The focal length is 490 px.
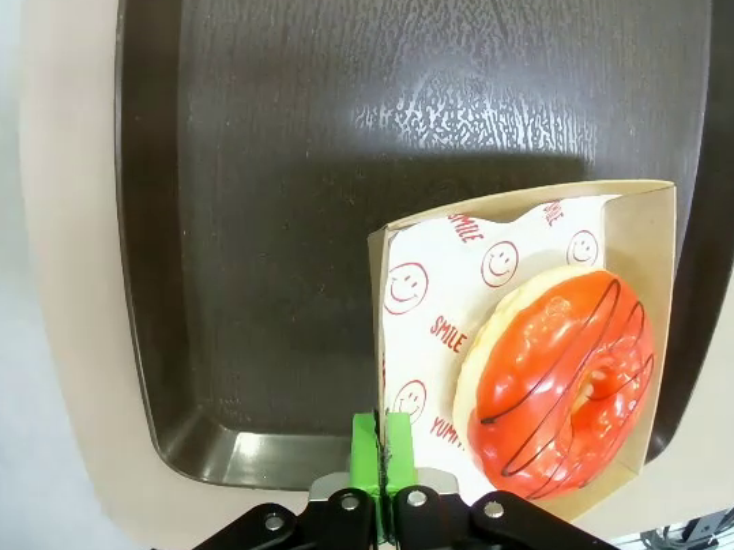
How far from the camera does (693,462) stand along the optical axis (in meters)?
0.29

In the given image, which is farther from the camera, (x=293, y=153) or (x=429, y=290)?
(x=293, y=153)

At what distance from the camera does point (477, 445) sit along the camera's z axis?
0.540ft

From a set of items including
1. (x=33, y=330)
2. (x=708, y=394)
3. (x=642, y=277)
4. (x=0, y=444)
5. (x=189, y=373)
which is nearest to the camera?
(x=642, y=277)

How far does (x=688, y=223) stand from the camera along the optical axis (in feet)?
0.72

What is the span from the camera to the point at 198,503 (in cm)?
26.9

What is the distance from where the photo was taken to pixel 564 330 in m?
0.16

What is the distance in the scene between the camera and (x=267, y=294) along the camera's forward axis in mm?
223

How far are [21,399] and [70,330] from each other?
1364 millimetres

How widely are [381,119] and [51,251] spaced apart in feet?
0.56

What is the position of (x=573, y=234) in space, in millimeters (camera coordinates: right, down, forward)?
(78, -16, 174)

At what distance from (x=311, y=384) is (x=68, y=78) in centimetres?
18.9

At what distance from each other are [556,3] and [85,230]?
0.24 m

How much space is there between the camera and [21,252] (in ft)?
3.45

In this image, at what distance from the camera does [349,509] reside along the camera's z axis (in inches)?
3.80

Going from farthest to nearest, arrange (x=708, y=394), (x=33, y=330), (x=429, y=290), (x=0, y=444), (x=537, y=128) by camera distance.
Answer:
(x=0, y=444) > (x=33, y=330) > (x=708, y=394) > (x=537, y=128) > (x=429, y=290)

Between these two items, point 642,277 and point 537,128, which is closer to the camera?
point 642,277

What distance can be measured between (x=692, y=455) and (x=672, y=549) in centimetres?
44.3

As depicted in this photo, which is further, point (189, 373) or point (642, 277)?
point (189, 373)

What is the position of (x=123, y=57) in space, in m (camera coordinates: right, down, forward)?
(-0.095, -0.085, 0.163)

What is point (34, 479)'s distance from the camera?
131.6cm

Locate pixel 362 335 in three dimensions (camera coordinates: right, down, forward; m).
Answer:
(-0.002, 0.029, 0.232)

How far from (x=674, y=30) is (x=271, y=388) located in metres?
0.27
